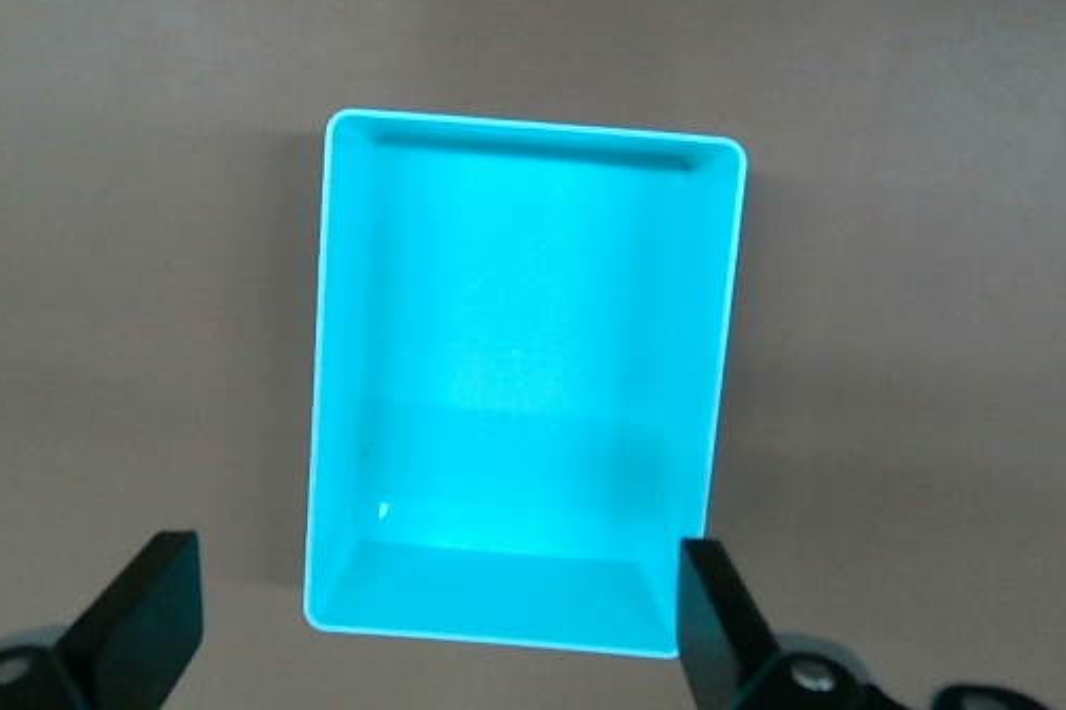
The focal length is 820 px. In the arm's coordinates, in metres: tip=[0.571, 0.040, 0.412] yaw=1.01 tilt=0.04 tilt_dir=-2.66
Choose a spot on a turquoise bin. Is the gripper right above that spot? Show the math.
Turquoise bin: pixel (525, 277)
Going straight down, the gripper lands at: (500, 285)
Error right in the image: about 0.018 m
Error up in the image: about 0.005 m
Image right, in the arm's axes = (cos(yaw), sin(yaw)) = (cos(1.01), sin(1.01)) = (0.532, 0.847)
Image up, in the arm's axes = (-sin(yaw), cos(yaw)) = (-0.847, 0.532)
Move = error right * image right + error up * image up = 0.018 * (0.532, 0.847) + 0.005 * (-0.847, 0.532) = (0.005, 0.018) m
Goal = tip + move = (0.571, 0.040) + (0.005, 0.018) = (0.576, 0.058) m
Distance to move = sqrt(0.005^2 + 0.018^2) = 0.019 m
Lined up (within 0.02 m)? 0.019 < 0.02, so yes
